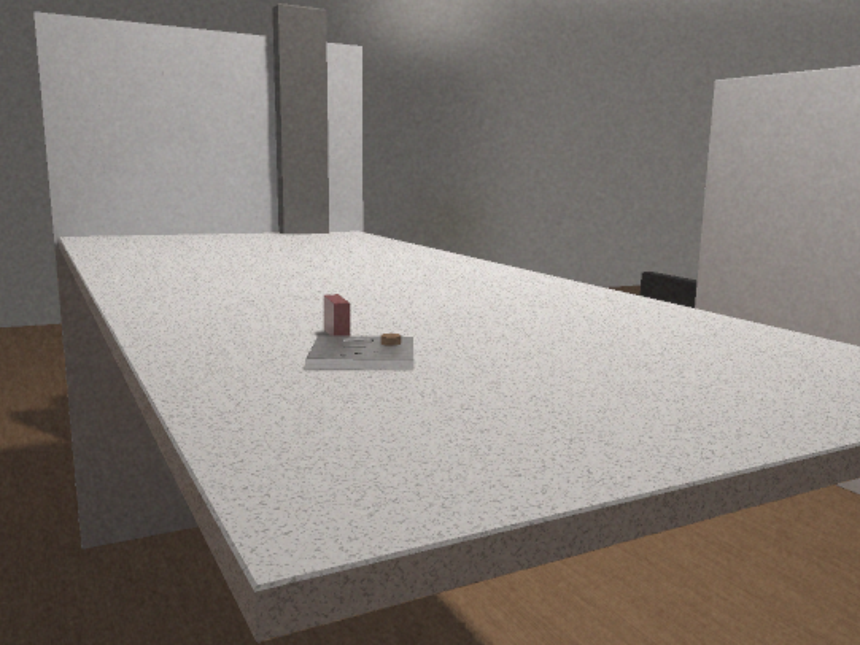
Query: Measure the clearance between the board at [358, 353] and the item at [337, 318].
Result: About 18 millimetres.
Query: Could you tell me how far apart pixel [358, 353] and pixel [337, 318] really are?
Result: About 101 millimetres.
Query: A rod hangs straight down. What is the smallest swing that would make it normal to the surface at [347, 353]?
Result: About 2°.
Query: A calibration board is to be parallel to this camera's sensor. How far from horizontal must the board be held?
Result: About 79°.
